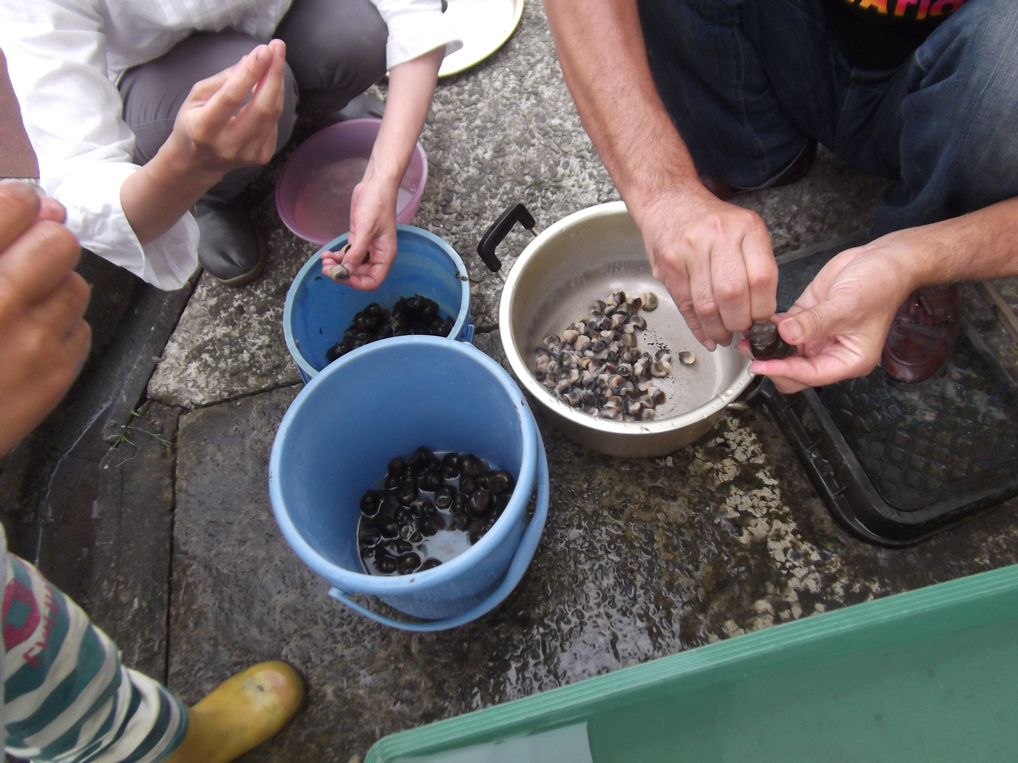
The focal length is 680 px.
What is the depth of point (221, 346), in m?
0.887
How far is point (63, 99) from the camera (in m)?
0.631
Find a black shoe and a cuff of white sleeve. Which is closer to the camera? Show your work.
Black shoe: at (343, 114), depth ≈ 99.6 cm
Cuff of white sleeve: at (118, 232), depth ≈ 64.5 cm
Compare the depths: 64.5 < 99.6
Closer to the camera: cuff of white sleeve
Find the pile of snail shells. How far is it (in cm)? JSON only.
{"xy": [607, 362], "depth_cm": 79.1}
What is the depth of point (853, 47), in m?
0.659
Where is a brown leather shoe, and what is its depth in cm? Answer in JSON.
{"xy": [781, 179], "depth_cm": 86.7}
